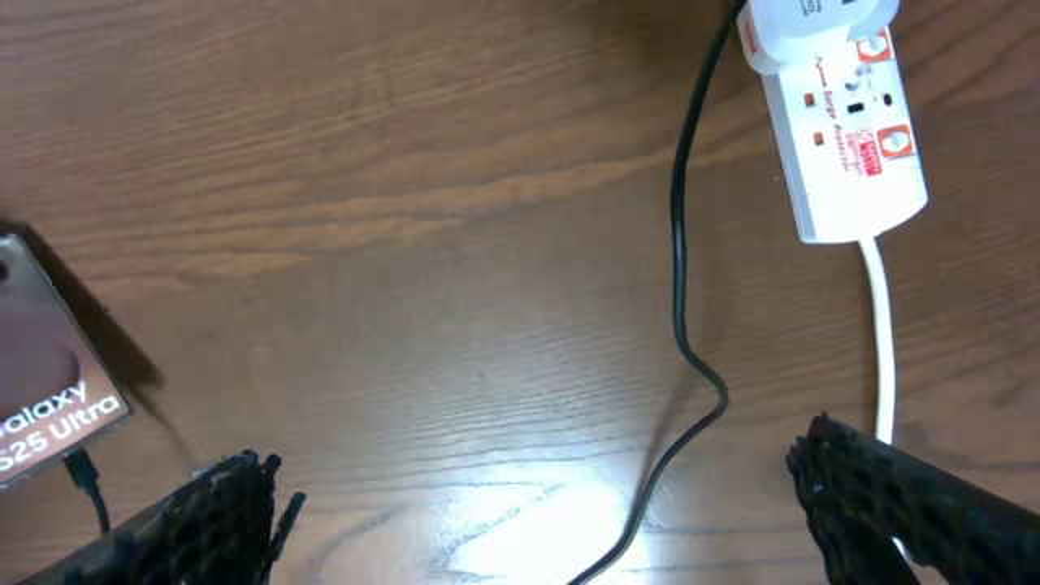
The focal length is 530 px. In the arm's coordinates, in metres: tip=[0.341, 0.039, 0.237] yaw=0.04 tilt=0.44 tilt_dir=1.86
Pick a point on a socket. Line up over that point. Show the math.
Socket: pixel (845, 130)
Where the gripper would land: (561, 345)
Gap right in the image ≈ 0.158 m
Gap up in the image ≈ 0.124 m
Image right, in the arm's axes = (cos(yaw), sin(yaw)) = (cos(0.04), sin(0.04)) = (0.999, 0.040)
Image up, in the arm's axes = (-sin(yaw), cos(yaw)) = (-0.040, 0.999)
Move = gap right × image right + gap up × image up = 0.158 × (0.999, 0.040) + 0.124 × (-0.040, 0.999) = (0.153, 0.130) m
Target = tip + move = (0.341, 0.039) + (0.153, 0.130) = (0.494, 0.169) m
Distance to move = √(0.153² + 0.130²) = 0.201 m
Lined up to begin with (within 0.02 m)? 0.201 ≥ 0.02, so no
